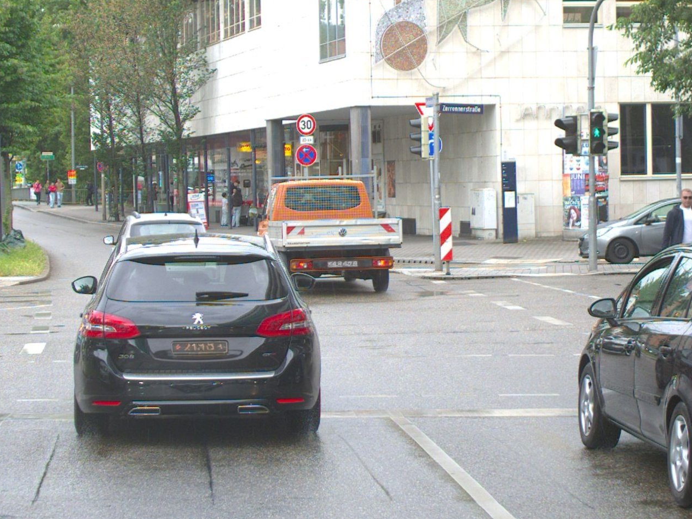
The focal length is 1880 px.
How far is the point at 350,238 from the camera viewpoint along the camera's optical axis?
1207 inches

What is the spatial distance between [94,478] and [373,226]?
19.2 m

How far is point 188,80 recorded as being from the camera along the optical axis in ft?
242

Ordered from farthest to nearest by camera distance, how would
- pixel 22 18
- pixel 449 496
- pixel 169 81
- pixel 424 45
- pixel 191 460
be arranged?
pixel 169 81, pixel 424 45, pixel 22 18, pixel 191 460, pixel 449 496

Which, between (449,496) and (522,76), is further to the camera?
(522,76)

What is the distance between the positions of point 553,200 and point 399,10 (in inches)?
265

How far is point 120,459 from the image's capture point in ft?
40.6

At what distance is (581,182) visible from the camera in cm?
4977

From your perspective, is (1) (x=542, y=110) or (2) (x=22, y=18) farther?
(1) (x=542, y=110)

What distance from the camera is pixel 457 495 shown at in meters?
10.8

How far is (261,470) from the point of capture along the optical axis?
38.8 feet

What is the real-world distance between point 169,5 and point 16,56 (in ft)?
100

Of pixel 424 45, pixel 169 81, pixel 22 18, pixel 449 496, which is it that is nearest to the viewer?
pixel 449 496

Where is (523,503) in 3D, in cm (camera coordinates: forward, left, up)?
(1059, -100, -137)

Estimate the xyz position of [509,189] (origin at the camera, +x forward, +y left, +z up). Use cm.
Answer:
(5118, -445, 188)

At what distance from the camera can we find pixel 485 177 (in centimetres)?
5355

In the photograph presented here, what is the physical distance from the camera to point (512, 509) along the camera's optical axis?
34.0 feet

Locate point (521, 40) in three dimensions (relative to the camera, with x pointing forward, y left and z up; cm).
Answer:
(5121, -478, 592)

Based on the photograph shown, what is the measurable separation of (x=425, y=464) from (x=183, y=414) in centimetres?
163

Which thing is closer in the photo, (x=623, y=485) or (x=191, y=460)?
(x=623, y=485)

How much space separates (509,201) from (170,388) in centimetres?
3931

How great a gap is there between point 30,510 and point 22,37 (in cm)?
3447

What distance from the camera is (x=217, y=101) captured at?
77041 mm
